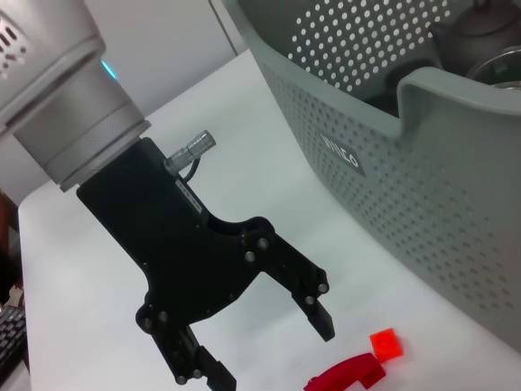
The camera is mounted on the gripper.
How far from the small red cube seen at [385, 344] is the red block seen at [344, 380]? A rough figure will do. 3 cm
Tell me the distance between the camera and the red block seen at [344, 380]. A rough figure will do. 34 cm
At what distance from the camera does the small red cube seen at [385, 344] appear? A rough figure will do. 34 cm
